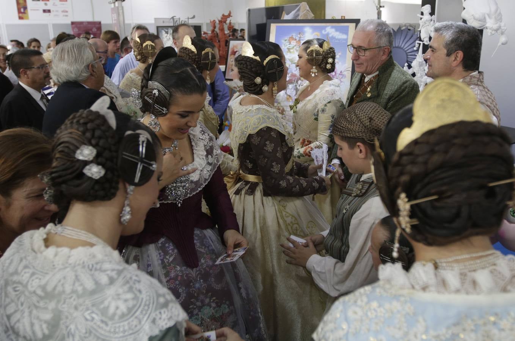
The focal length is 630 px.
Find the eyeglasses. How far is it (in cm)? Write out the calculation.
Pixel: (360, 49)
Opposite edges: (347, 49), (385, 47)
Span in pixels = √((385 - 347)² + (49 - 47)²) = 38 px
Physical span ≈ 14.5 cm
Distance = focal length × physical span / span in pixels = 630 × 14.5 / 38 = 240.4 cm
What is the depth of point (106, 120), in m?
1.20
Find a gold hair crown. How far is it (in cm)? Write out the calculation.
Pixel: (442, 108)
Opposite edges: (397, 139), (473, 94)
Span in pixels = √((473 - 397)² + (139 - 94)²) = 88 px
Physical span ≈ 14.9 cm
Distance = focal length × physical span / span in pixels = 630 × 14.9 / 88 = 106.7 cm
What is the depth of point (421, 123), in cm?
106.6
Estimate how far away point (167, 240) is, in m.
1.63
